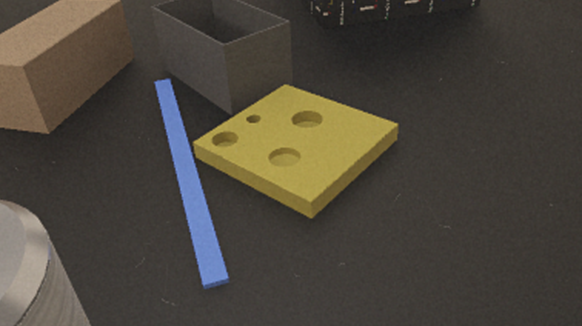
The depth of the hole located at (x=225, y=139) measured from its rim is 0.9cm.
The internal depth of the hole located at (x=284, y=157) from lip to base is 0.5cm.
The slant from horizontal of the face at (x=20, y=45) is 0°.
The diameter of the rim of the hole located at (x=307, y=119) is 2.3cm.
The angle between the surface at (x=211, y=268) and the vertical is 90°.
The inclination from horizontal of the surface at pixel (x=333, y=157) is 0°.
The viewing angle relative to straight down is 52°.
